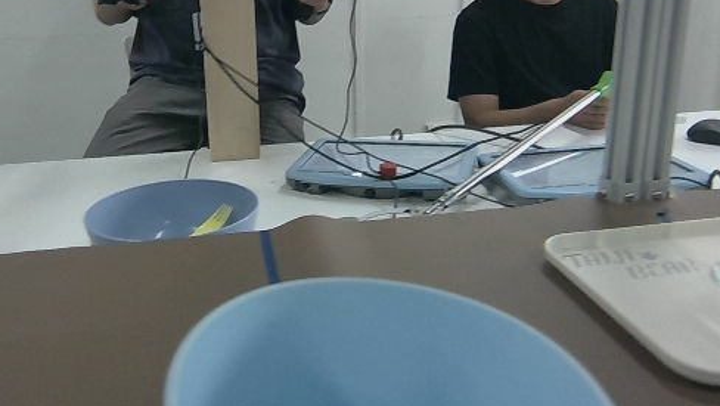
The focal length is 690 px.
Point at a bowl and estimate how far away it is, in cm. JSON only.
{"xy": [170, 208], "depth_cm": 85.3}
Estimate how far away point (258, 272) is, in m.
0.60
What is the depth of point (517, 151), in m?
1.12
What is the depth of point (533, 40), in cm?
171.3
